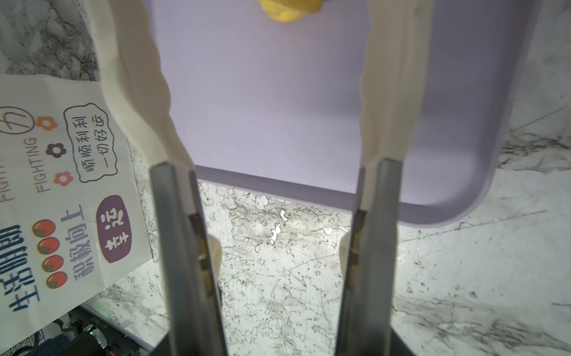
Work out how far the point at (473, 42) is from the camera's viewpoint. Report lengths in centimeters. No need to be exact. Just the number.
12
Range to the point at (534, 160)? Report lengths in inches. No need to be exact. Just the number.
5
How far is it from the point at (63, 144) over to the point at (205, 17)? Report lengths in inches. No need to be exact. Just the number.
7
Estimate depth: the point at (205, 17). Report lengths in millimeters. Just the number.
175
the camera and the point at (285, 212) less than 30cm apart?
yes
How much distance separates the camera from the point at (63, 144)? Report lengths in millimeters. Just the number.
203
